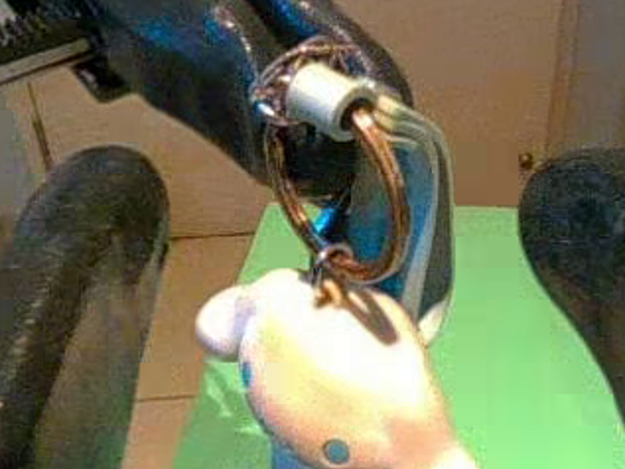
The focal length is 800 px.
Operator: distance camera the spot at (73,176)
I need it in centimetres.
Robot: 8.9
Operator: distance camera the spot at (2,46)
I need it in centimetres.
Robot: 16.3
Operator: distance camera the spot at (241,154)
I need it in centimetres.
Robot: 12.3
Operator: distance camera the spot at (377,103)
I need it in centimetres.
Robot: 10.3
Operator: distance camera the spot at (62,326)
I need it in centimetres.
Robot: 6.8
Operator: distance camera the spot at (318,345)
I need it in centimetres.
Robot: 11.5
